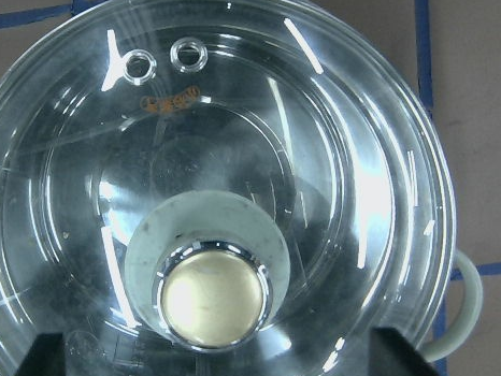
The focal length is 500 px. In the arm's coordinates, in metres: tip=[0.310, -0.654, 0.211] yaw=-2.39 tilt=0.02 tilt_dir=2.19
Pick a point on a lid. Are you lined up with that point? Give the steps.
Lid: pixel (289, 191)
Spot straight below the gripper: (210, 314)
Error right in the picture ≈ 0.056 m
Error up in the picture ≈ 0.022 m
Picture right, in the arm's axes = (cos(yaw), sin(yaw)) = (cos(-2.39), sin(-2.39)) = (-0.731, -0.683)
Picture up, in the arm's axes = (-sin(yaw), cos(yaw)) = (0.683, -0.731)
Move = error right · picture right + error up · picture up = 0.056 · (-0.731, -0.683) + 0.022 · (0.683, -0.731) = (-0.026, -0.054) m
Target = tip + move = (0.310, -0.654) + (-0.026, -0.054) = (0.284, -0.708) m
Distance to move = √((-0.026)² + (-0.054)²) = 0.060 m
Lined up (within 0.02 m)? 0.060 ≥ 0.02, so no
